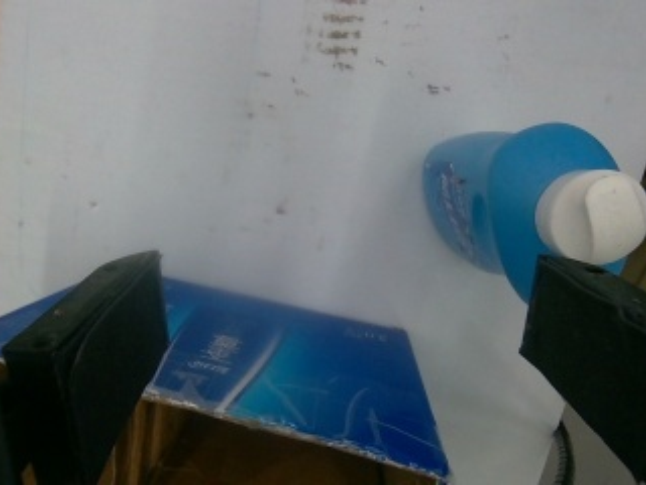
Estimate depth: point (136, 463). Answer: 24.5 centimetres from the camera.
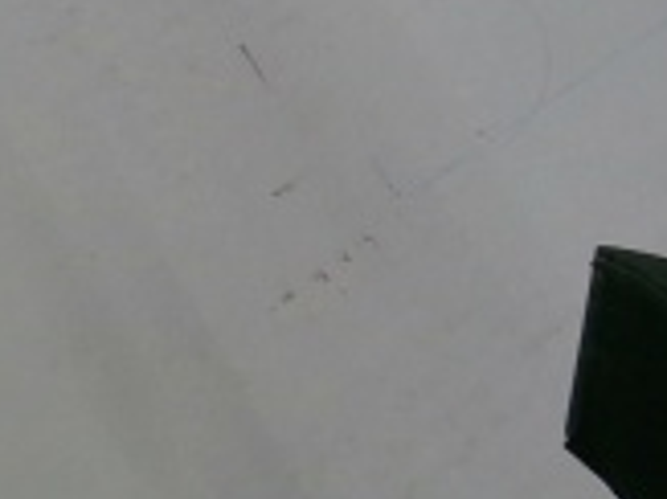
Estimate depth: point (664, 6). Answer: 30.7 centimetres from the camera.
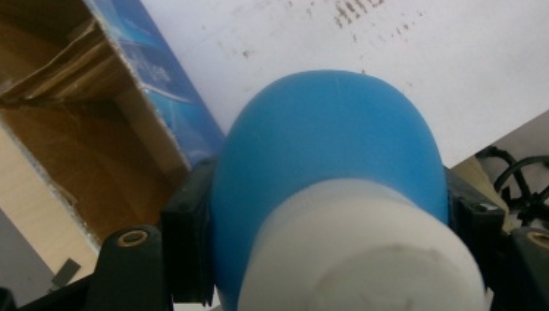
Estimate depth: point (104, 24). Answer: 22.3 centimetres from the camera.
